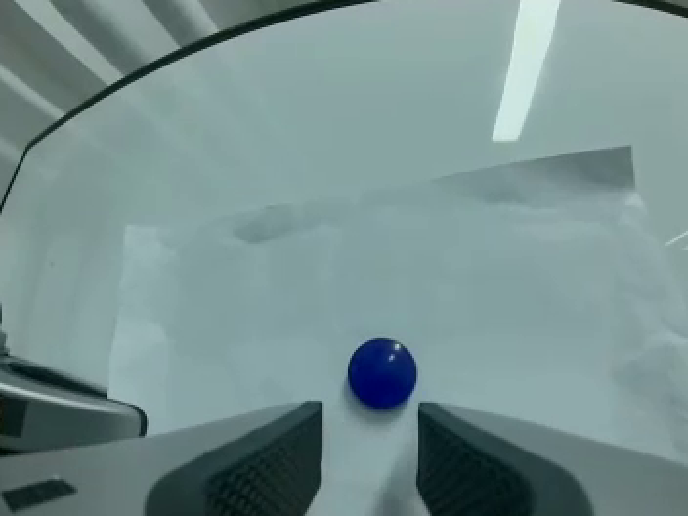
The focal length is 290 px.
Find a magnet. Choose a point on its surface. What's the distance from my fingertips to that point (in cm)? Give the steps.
Where the fingertips would meet: pixel (344, 392), depth: about 10.7 cm
Magnet: pixel (382, 372), depth: about 11.3 cm
Forward = object depth - fingertip depth = 11.3 - 10.7 = 0.6 cm
Right of the fingertips: about 1.5 cm
Down from the fingertips: about -0.5 cm
Distance = sqrt(forward^2 + right^2 + down^2) = sqrt(0.6^2 + 1.5^2 + (-0.5)^2) = 1.7 cm
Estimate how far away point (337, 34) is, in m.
0.211
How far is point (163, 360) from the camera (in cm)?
14.7
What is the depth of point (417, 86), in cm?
17.0
